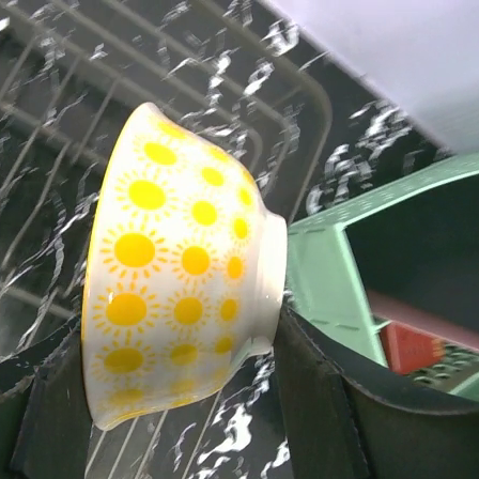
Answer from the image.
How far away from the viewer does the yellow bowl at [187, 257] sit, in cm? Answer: Close to 11.1 centimeters.
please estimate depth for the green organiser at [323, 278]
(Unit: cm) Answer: Approximately 33.0 centimeters.
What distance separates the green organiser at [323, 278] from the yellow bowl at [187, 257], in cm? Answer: About 24.2 centimeters, straight-line.
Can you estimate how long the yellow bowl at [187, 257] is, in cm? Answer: 8.6 centimeters.
